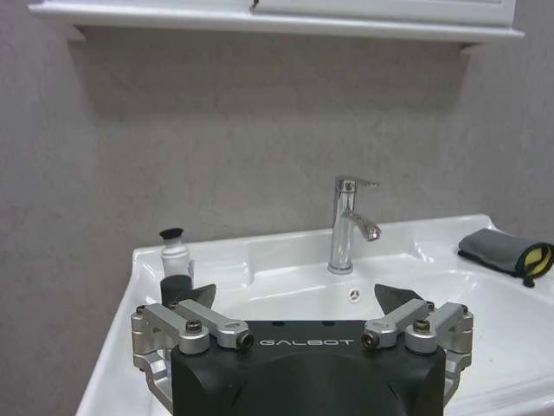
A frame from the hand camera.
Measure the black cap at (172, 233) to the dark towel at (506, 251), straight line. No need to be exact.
62 cm
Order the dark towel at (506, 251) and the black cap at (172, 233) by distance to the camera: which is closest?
The black cap
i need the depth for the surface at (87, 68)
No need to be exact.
57 cm
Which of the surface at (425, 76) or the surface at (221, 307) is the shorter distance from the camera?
The surface at (221, 307)
